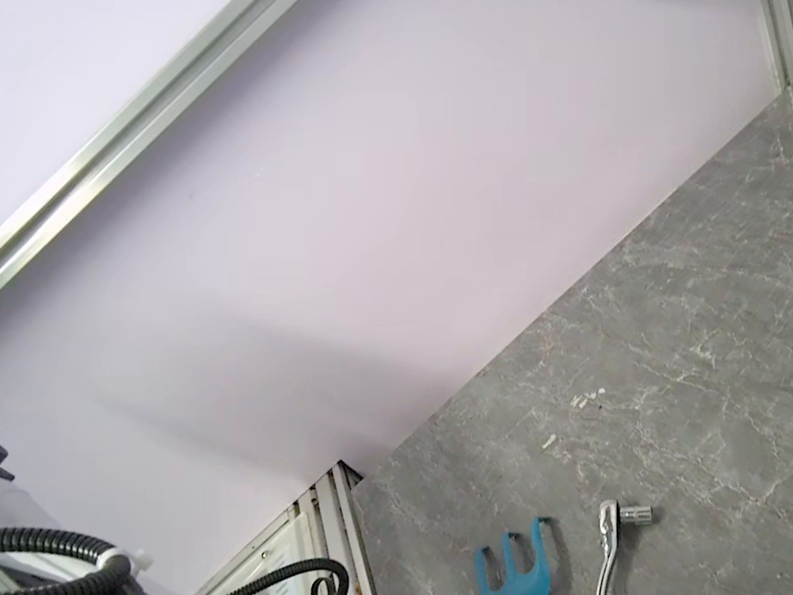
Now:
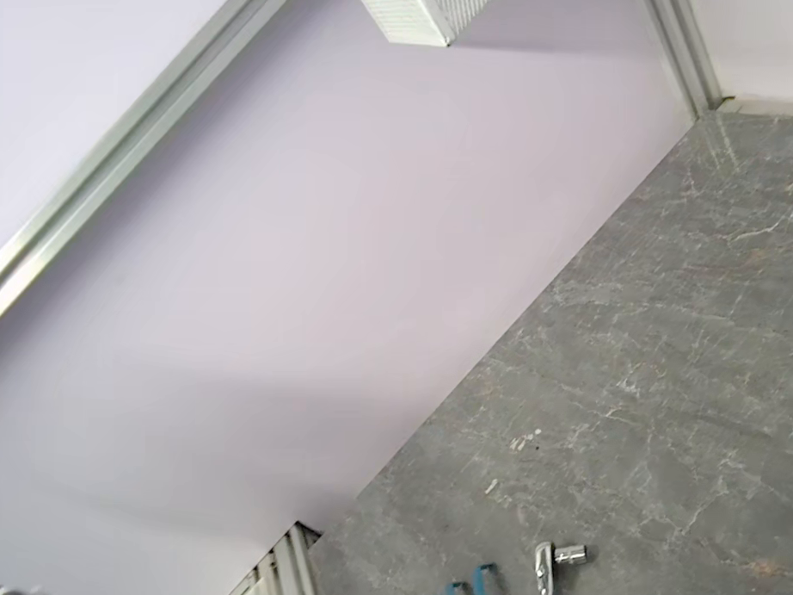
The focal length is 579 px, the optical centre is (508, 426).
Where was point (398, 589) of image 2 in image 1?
[446, 535]
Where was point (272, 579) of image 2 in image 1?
[312, 514]
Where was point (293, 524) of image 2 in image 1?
[336, 463]
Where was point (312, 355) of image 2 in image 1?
[373, 292]
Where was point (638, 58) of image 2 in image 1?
[736, 13]
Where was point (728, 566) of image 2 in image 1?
out of view
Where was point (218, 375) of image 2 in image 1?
[279, 303]
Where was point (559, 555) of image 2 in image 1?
[624, 514]
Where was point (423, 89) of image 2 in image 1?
[515, 23]
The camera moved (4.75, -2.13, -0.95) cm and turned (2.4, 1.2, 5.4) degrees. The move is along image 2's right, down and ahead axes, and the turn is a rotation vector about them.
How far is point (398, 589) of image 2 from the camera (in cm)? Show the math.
In image 1: (446, 535)
Lens distortion: small, but non-square pixels can throw off triangulation
Depth by eye ≈ 57.9 cm
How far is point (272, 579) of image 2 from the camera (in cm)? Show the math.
In image 1: (312, 514)
Lens distortion: small, but non-square pixels can throw off triangulation
Depth by eye ≈ 71.9 cm
